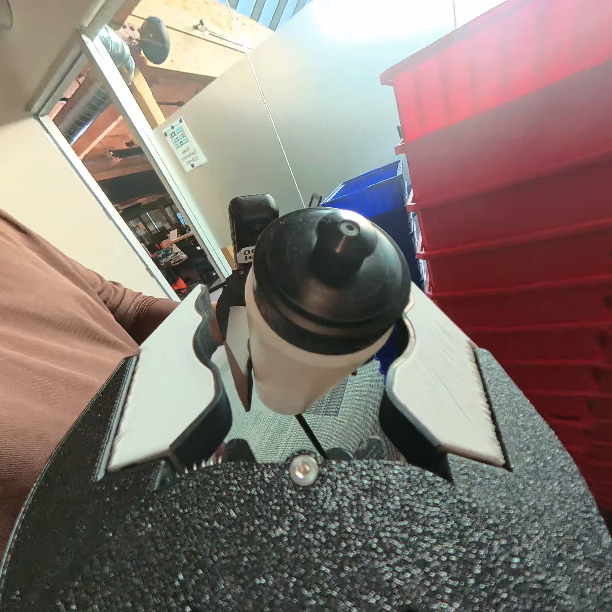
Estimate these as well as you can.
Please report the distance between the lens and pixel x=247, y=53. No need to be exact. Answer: Its depth is about 139 cm.
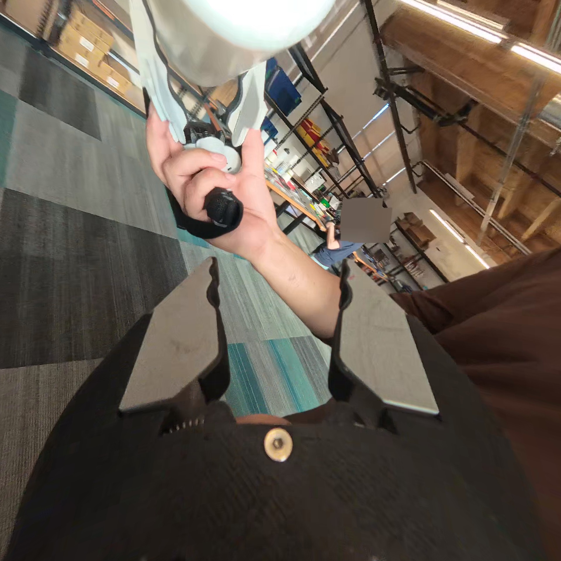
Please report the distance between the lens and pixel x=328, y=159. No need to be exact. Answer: Its depth is about 436 cm.
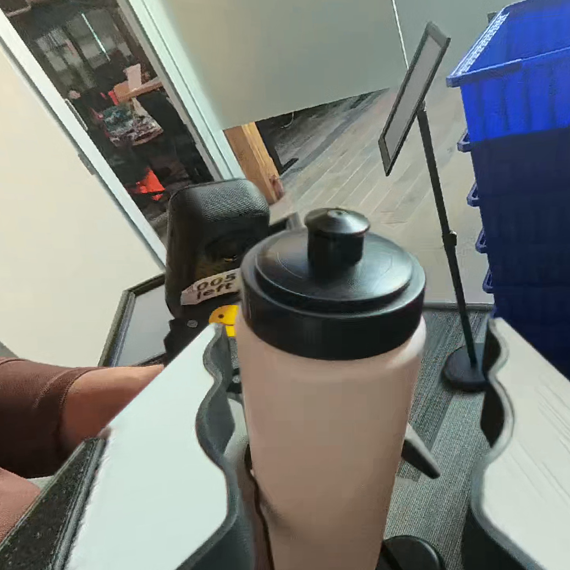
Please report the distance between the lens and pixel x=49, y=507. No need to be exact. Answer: Its depth is about 8 cm.
